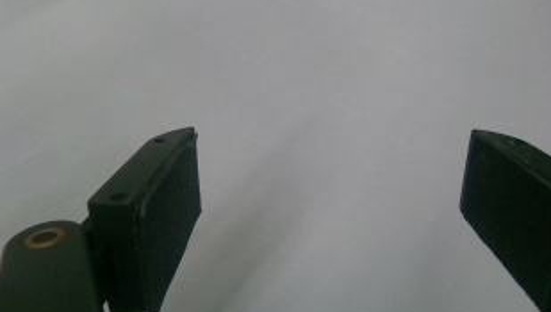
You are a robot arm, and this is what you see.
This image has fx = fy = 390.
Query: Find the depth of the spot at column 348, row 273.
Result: Roughly 152 millimetres
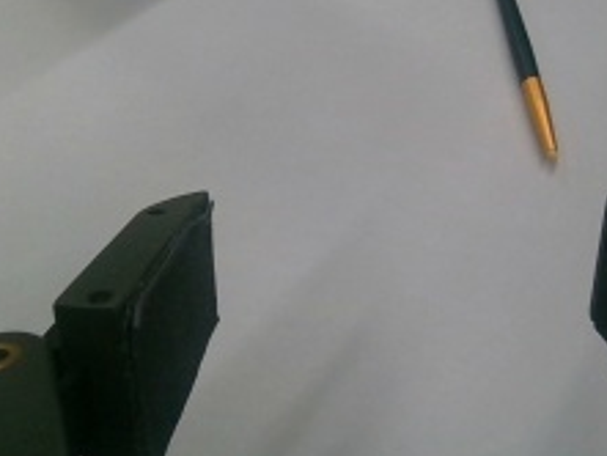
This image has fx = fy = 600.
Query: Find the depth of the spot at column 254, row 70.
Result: Roughly 226 millimetres
